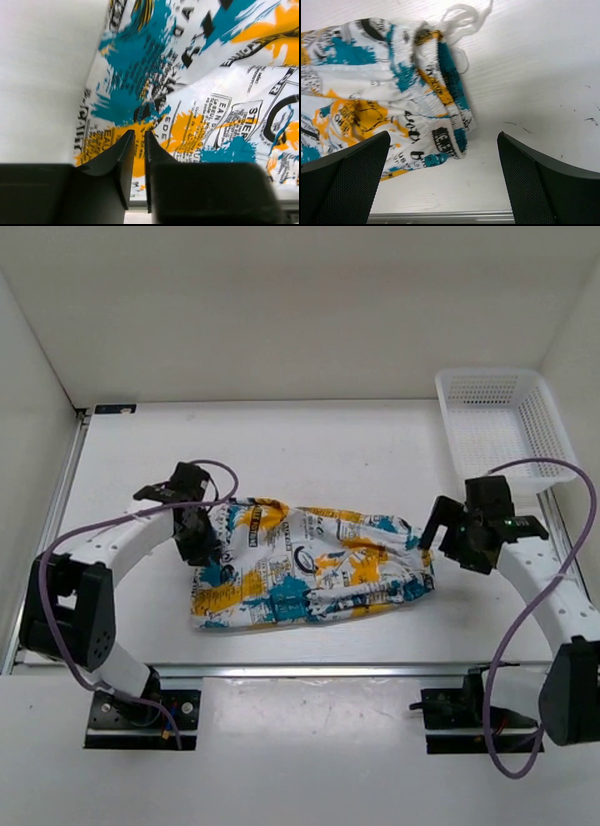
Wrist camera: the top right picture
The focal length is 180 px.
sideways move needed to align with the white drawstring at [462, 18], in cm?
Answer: Right: 1.8 centimeters
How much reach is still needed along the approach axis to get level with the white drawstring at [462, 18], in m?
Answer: About 0.117 meters
